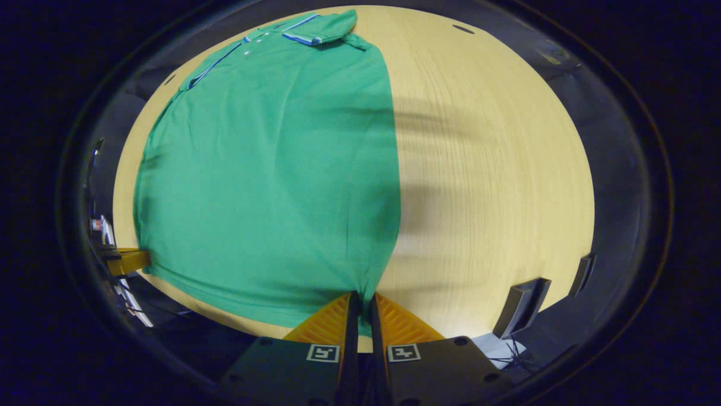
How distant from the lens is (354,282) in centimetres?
12.5

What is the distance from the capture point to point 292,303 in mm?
125

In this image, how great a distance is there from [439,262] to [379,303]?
2.14 inches

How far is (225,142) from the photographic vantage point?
0.135m

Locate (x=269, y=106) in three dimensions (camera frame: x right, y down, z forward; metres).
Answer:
(-0.082, -0.100, 0.136)

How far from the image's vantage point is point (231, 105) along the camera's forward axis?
5.47 inches

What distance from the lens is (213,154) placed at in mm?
135

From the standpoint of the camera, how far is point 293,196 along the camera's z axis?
0.428 ft

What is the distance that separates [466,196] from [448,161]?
0.110 feet

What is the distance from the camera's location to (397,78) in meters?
0.138

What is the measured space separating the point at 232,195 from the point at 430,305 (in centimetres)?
19.1

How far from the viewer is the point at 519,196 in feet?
0.407

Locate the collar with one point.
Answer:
[301, 31]

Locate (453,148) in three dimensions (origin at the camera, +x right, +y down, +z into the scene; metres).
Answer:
(0.072, -0.049, 0.130)

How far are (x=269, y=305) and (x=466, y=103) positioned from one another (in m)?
0.272
